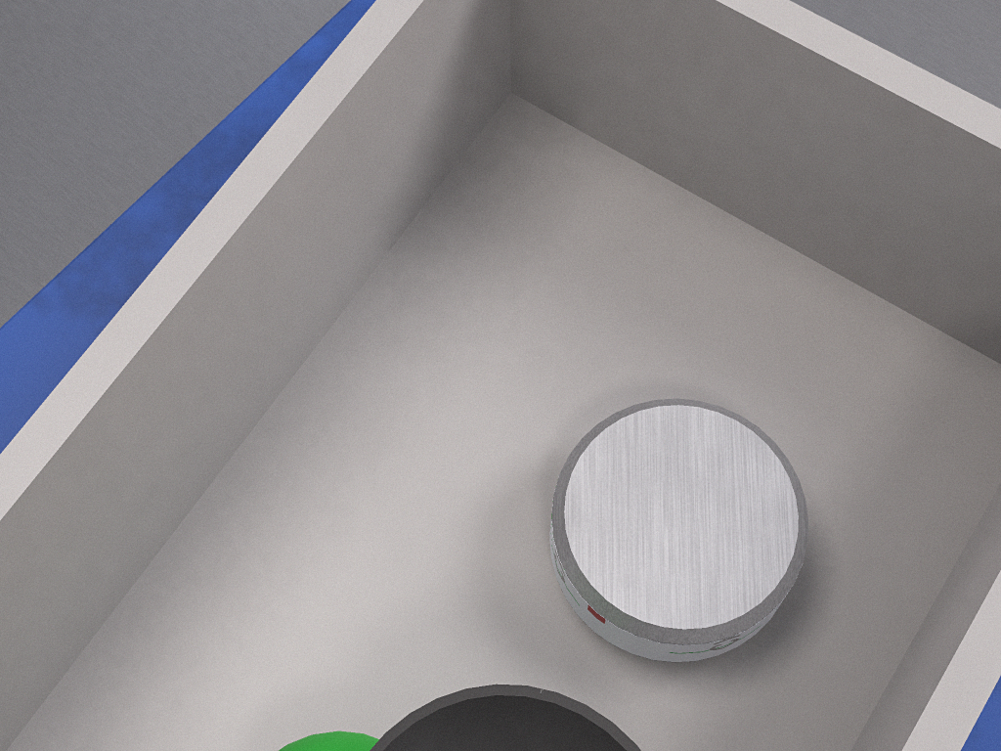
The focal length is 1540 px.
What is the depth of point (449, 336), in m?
0.570
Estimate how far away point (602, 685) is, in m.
0.519
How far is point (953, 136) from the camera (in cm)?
47.3
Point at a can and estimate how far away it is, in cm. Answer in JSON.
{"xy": [677, 529], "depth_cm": 50.4}
